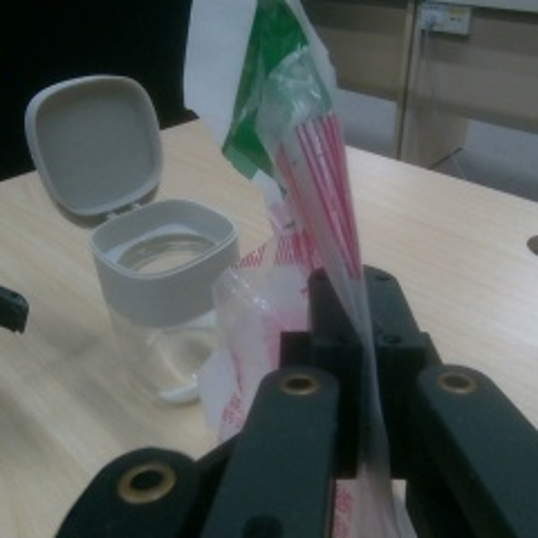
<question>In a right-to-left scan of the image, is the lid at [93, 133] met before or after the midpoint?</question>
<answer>after</answer>
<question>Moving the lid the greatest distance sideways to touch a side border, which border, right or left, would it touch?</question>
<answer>right</answer>
